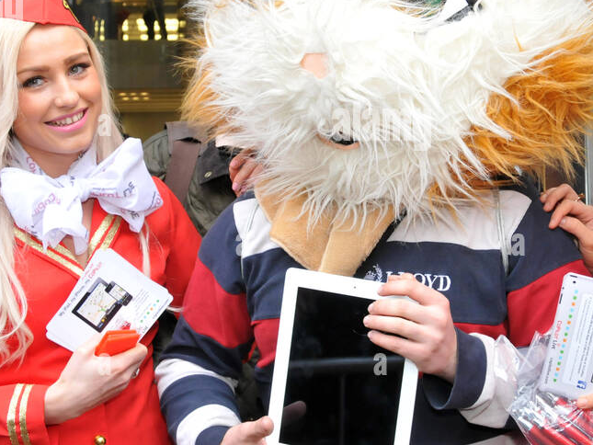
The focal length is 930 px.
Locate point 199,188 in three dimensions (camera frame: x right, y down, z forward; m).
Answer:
(-0.26, -0.09, 2.54)

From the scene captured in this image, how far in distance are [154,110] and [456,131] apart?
224cm

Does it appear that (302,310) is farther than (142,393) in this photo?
No

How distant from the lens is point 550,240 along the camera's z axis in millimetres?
1849

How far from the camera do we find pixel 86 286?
2.02 meters

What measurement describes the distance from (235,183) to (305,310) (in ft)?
1.44

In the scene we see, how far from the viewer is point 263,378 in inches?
77.2

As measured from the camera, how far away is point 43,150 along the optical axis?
2181 millimetres

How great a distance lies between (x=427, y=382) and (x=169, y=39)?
246cm

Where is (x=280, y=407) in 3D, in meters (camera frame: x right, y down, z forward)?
(-0.03, 0.35, 1.77)

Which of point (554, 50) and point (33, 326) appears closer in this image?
point (554, 50)

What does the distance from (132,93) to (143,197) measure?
5.86 feet

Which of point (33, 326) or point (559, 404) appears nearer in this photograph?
point (559, 404)

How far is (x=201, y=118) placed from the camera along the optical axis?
6.47 feet

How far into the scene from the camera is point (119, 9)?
157 inches

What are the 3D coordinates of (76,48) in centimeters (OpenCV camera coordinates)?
(-50, -40, 215)

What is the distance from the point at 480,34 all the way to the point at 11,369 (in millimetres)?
1222

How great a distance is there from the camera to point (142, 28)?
3.96m

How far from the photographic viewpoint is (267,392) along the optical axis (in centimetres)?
202

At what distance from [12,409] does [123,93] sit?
2020 millimetres

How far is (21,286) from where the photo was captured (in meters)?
2.04
